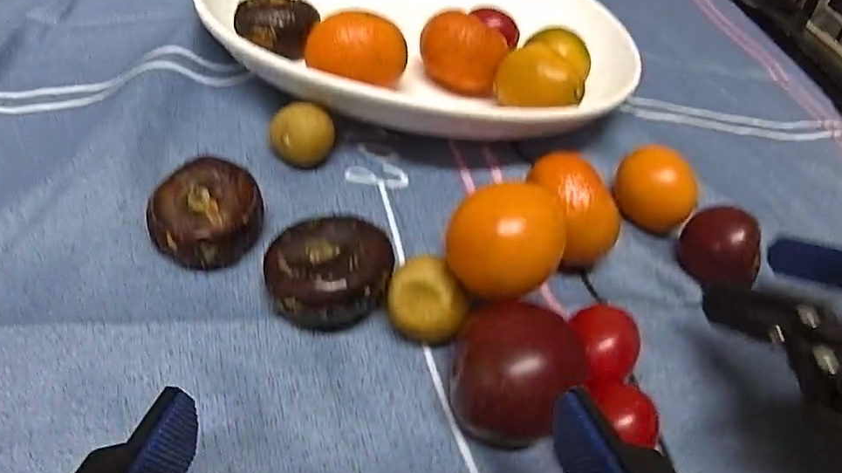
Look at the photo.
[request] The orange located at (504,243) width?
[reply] 0.03m
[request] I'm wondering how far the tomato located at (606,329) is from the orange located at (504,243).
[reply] 0.05m
